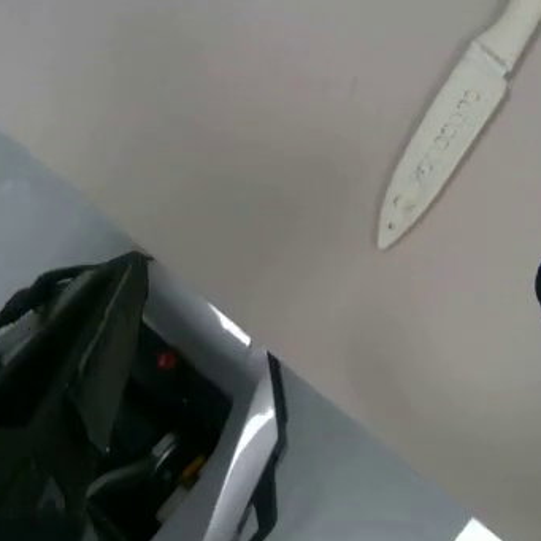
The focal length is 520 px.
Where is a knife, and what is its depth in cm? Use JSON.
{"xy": [473, 92], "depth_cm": 29.2}
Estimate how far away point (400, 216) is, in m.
0.287
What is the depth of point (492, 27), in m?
0.295
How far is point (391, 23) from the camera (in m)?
0.299
